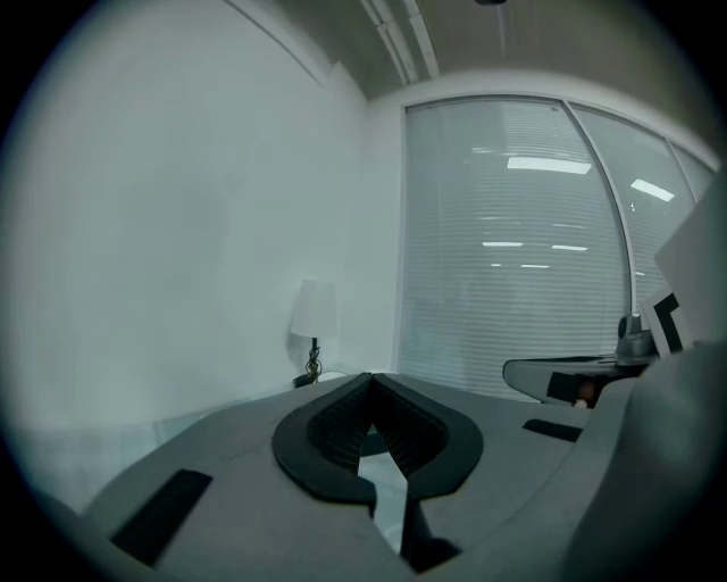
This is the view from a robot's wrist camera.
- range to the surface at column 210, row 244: 33.2 centimeters
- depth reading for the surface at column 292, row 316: 58.0 centimeters
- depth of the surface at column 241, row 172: 36.8 centimeters
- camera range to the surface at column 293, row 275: 57.9 centimeters
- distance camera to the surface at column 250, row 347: 43.8 centimeters
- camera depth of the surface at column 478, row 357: 59.3 centimeters
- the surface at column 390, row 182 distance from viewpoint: 79.4 centimeters
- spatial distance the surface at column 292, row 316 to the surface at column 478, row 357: 73.6 centimeters
